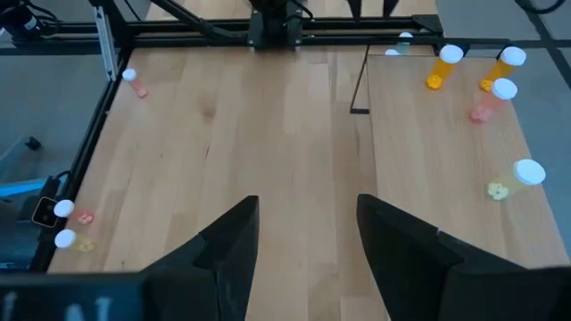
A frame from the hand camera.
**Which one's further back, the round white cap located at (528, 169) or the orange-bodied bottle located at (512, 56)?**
orange-bodied bottle

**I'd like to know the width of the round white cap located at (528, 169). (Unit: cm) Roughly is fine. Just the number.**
3

